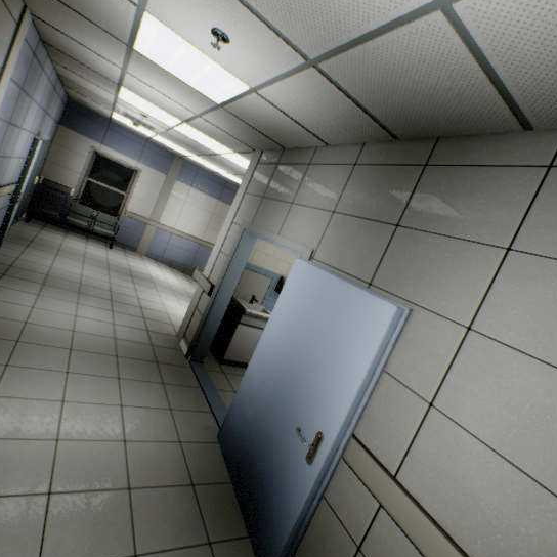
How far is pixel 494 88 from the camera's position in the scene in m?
1.64

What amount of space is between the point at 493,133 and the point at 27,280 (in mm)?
6222

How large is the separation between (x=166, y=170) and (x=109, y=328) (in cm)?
683

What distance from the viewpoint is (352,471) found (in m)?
2.15

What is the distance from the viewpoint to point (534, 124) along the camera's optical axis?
1.76 m

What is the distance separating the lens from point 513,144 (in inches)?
75.0

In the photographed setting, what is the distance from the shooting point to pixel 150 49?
314 cm

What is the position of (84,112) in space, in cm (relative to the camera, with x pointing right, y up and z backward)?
(-517, 446, -890)

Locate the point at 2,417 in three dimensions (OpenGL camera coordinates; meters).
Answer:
(-2.14, -1.08, -2.65)

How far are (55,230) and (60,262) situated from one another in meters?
2.89

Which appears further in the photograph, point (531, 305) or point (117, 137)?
point (117, 137)

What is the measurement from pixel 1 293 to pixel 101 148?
6282 millimetres

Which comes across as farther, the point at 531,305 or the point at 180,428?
the point at 180,428

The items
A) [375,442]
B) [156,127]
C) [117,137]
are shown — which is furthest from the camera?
[117,137]

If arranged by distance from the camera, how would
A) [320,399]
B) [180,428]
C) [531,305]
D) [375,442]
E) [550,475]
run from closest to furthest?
[550,475] < [531,305] < [375,442] < [320,399] < [180,428]

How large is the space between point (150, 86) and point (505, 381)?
4.98 m

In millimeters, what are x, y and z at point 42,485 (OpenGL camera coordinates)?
(-1564, -1377, -2256)

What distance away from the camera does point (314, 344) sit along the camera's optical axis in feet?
8.32

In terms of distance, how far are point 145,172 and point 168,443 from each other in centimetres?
886

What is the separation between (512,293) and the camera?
168 centimetres

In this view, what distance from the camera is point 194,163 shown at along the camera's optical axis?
10282 millimetres

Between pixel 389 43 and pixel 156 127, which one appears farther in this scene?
pixel 156 127

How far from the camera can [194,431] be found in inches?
134
